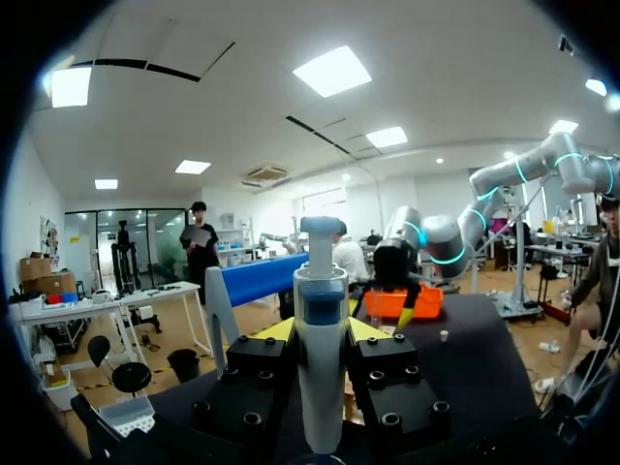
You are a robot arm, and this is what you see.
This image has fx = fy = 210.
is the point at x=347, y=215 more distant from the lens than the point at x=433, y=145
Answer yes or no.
yes

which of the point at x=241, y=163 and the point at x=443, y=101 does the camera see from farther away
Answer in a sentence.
Of the two, the point at x=241, y=163 and the point at x=443, y=101, the farther is the point at x=241, y=163.

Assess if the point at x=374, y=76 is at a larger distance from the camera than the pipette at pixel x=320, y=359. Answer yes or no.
yes

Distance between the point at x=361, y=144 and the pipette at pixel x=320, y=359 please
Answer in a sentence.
From the point at x=361, y=144 to the pipette at pixel x=320, y=359 it is 12.5 ft.

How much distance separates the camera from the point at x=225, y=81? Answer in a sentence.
The point at x=225, y=81 has a depth from the camera of 4.6 ft.

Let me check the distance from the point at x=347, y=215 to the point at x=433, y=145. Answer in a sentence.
Taking depth into account, the point at x=347, y=215 and the point at x=433, y=145 are 9.9 ft apart.

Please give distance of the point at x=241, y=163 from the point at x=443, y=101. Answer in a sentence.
The distance from the point at x=241, y=163 to the point at x=443, y=101 is 11.7 ft.

